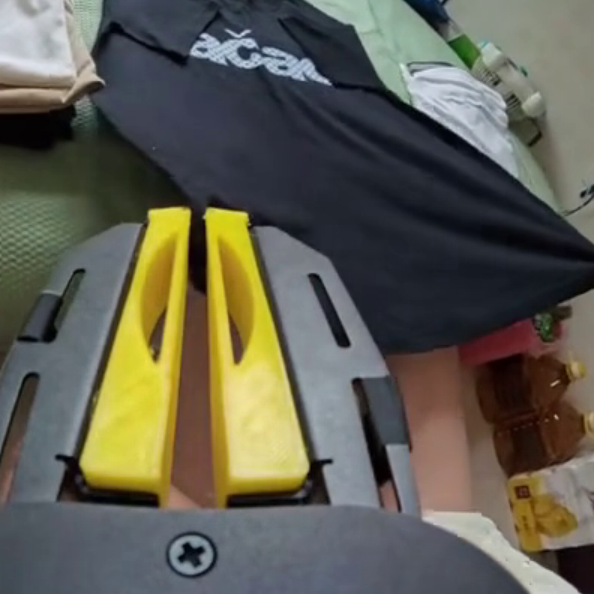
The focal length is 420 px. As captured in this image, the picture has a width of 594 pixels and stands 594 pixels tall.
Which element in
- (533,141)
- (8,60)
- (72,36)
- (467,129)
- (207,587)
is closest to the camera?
(207,587)

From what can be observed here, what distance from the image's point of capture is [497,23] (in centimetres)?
157.3

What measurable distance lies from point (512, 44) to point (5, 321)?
2.07 metres

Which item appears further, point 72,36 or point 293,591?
point 72,36

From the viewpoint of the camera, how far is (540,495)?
1522mm

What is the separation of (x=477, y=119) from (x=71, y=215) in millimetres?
979

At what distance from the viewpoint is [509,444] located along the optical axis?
64.48 inches

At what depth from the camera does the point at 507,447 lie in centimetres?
164.3

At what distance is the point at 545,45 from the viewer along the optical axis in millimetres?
1453

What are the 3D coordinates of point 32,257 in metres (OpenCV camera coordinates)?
(-0.285, -0.037, 0.392)

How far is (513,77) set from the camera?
129.7 centimetres

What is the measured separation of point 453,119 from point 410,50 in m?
0.49

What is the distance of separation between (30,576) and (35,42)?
1.745 ft

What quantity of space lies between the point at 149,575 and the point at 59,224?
1.492 feet

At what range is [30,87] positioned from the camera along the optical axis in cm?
35.9

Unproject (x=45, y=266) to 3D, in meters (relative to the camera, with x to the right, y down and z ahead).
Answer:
(-0.271, -0.028, 0.400)

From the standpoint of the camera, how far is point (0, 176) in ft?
1.23

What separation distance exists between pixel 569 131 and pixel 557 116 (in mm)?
81

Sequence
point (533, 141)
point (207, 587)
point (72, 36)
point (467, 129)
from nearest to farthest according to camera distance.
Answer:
point (207, 587), point (72, 36), point (467, 129), point (533, 141)

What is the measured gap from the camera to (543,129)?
155.4cm

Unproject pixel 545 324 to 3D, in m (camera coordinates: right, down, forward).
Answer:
(0.939, 0.126, 1.480)

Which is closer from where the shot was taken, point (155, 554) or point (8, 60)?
point (155, 554)

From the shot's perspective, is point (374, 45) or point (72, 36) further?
point (374, 45)
